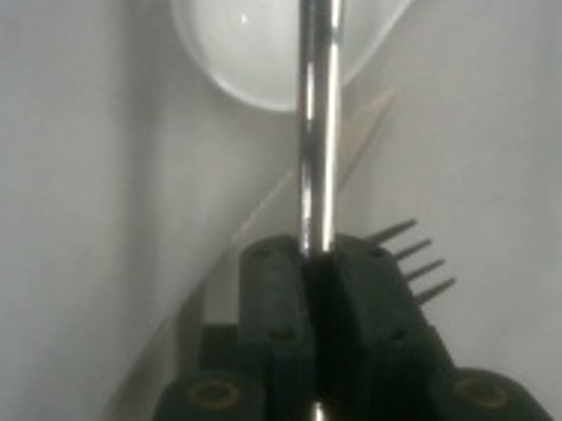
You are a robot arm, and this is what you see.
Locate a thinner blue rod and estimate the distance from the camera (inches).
I can't spot any thinner blue rod.

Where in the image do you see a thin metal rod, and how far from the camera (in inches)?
312,52, 4 inches

